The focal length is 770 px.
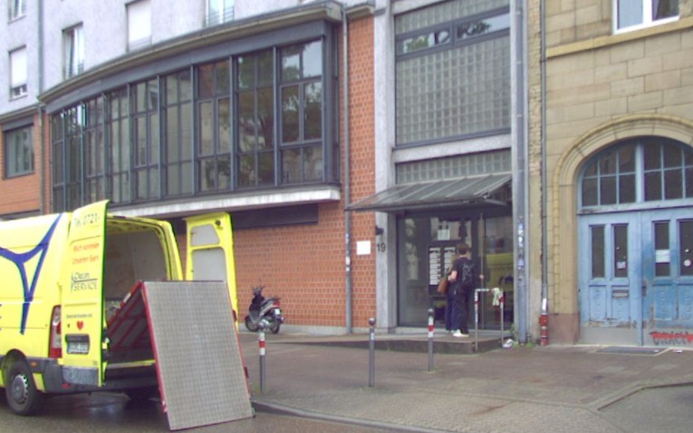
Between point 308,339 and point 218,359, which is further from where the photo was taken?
point 308,339

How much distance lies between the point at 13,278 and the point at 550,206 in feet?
31.2

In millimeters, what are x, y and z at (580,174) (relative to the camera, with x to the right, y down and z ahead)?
(4374, -744, 14461)

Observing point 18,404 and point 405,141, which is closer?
point 18,404

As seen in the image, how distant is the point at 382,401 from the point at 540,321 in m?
5.75

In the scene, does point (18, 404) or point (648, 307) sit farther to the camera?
point (648, 307)

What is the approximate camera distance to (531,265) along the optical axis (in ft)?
48.4

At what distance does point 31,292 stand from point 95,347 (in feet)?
5.17

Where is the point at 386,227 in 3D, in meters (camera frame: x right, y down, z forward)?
(0.89, 0.25, 17.05)

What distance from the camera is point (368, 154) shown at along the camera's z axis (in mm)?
17493

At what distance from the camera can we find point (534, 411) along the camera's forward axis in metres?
8.63

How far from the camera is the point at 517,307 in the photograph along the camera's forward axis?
17.4 m

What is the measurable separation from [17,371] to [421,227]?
1080cm

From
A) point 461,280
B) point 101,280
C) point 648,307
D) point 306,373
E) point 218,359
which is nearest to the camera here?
point 101,280

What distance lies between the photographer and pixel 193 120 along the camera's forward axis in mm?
24543

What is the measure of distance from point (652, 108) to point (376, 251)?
6422mm

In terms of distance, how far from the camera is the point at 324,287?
713 inches

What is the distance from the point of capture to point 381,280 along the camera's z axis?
1703 centimetres

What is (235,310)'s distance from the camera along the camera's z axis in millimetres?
9776

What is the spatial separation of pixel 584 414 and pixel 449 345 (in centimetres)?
519

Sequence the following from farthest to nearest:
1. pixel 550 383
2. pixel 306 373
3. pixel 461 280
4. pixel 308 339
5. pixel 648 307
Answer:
pixel 308 339, pixel 461 280, pixel 648 307, pixel 306 373, pixel 550 383

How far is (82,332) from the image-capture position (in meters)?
8.38

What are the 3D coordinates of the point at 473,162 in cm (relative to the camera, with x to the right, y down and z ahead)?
(264, -106, 1609)
